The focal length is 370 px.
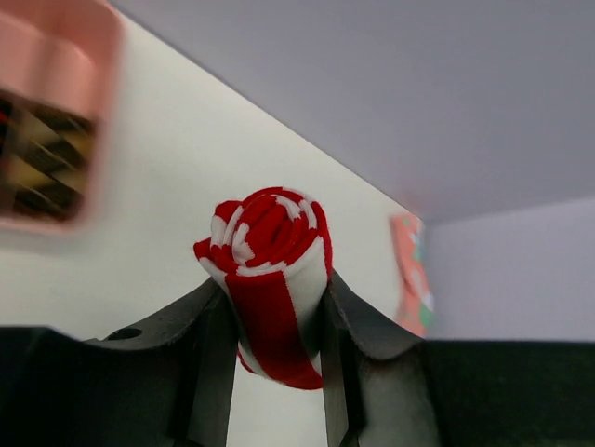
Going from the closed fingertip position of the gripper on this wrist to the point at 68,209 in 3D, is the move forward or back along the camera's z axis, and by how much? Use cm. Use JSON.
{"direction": "forward", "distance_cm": 17.7}

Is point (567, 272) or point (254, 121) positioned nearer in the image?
point (254, 121)

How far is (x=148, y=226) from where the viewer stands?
0.426 meters

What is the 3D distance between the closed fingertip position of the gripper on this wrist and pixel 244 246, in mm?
48

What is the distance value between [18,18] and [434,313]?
848 millimetres

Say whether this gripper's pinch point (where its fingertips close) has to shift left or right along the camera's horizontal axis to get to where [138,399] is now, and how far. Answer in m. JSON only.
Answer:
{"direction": "left", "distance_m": 0.018}

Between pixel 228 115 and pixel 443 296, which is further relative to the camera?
pixel 443 296

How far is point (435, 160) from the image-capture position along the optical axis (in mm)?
653

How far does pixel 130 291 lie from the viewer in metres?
0.401

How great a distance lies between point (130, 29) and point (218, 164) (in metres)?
0.195

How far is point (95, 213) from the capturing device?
1.270ft

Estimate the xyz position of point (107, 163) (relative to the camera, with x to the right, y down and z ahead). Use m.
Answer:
(-0.210, -0.069, 0.403)

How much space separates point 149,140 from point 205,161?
7.9 centimetres

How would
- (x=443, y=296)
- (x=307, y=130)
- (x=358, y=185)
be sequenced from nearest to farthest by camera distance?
(x=307, y=130), (x=358, y=185), (x=443, y=296)

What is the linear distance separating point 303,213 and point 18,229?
1.145 feet

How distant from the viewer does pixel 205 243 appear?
4.39 inches

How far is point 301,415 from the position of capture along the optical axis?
1.804ft

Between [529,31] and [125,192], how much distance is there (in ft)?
1.554

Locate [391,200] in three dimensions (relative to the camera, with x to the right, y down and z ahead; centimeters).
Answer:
(21.7, -5.7, 82.7)

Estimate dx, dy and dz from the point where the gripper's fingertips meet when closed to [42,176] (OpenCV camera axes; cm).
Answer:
(-21.5, -6.1, 16.4)

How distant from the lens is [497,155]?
605 millimetres

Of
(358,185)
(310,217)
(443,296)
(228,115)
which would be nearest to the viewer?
(310,217)

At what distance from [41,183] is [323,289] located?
1.010 feet

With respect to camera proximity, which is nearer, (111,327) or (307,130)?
(111,327)

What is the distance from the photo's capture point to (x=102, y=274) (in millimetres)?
384

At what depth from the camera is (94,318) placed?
372 mm

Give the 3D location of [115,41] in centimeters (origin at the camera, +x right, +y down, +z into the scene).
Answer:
(-18.1, -18.5, 36.1)
